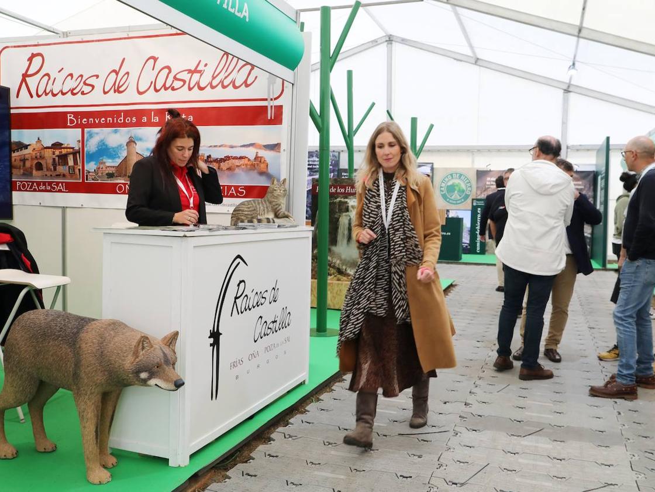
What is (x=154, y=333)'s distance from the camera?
7.71 feet

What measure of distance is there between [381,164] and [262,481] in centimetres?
146

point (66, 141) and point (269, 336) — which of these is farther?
point (66, 141)

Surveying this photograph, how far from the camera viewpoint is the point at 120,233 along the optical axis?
7.88ft

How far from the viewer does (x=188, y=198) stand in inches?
115

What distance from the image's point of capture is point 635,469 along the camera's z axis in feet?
8.30

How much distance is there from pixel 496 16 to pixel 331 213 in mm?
6201

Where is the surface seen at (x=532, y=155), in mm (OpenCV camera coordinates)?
(1421, -627, 4062)

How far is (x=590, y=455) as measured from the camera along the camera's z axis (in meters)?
2.66

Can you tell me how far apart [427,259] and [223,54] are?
238 cm

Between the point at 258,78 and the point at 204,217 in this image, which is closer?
the point at 204,217

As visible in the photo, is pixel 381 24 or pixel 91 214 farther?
pixel 381 24

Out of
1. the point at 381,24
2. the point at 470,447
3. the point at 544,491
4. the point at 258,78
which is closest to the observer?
the point at 544,491

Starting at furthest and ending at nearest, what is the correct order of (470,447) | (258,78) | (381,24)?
(381,24), (258,78), (470,447)

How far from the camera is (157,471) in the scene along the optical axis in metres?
2.30

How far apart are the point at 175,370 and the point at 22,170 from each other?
3.19 meters

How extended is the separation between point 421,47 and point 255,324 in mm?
14131

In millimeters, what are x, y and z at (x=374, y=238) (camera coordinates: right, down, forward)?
(214, -36, 2654)

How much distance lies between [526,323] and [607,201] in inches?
254

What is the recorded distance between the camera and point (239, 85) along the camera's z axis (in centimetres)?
414

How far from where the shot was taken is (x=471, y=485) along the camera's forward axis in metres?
2.33

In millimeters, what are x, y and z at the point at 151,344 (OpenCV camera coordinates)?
(-643, 359, 2124)

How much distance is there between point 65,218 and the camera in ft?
15.0
